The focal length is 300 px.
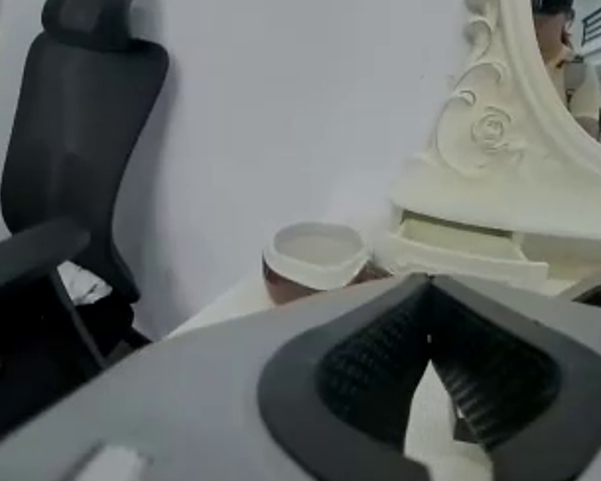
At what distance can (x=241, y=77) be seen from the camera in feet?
1.836

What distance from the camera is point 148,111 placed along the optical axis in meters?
0.628

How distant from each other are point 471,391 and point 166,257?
86.9cm

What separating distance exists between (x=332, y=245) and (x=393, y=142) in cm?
25.2

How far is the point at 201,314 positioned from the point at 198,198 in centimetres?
47.2

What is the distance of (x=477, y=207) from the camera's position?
326 mm

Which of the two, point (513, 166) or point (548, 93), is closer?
point (548, 93)

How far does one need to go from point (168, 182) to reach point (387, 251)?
2.062ft

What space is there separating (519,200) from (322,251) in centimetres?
30.8

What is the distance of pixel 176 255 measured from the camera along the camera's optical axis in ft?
2.736

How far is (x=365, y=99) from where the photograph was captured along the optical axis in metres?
0.461

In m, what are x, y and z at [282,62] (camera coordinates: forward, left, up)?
(0.507, 0.053, 0.319)

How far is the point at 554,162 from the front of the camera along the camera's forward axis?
32.7 cm

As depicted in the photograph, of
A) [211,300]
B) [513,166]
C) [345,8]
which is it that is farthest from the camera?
[211,300]

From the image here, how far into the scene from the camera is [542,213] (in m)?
0.313

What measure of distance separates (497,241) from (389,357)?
0.315 m

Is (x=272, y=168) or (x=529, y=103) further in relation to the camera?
(x=272, y=168)

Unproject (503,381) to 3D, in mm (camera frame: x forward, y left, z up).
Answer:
(69, -48, -42)

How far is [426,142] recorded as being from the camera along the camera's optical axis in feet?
1.404

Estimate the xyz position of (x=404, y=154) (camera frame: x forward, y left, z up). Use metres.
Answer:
(0.461, -0.167, 0.137)

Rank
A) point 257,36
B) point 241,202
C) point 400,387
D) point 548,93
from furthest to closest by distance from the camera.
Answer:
point 241,202, point 257,36, point 548,93, point 400,387

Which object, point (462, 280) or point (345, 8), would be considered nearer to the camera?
point (462, 280)

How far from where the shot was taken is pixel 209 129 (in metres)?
0.638
